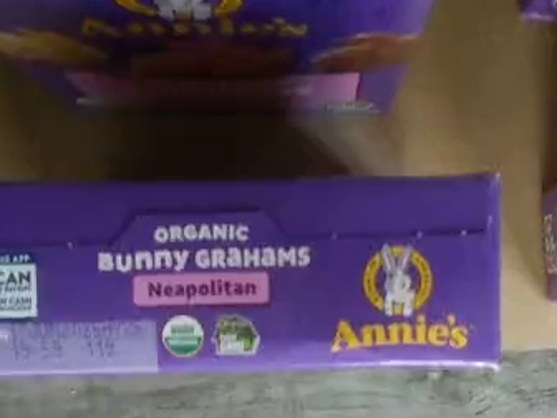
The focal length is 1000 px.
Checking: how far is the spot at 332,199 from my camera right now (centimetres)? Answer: 23.0 centimetres
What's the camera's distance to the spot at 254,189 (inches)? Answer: 9.1 inches
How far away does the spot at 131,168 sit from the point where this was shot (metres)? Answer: 0.440 metres
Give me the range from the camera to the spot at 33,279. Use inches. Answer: 9.1 inches
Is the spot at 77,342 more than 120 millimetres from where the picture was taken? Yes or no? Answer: yes
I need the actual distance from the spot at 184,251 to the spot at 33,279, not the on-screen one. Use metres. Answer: 0.036 metres
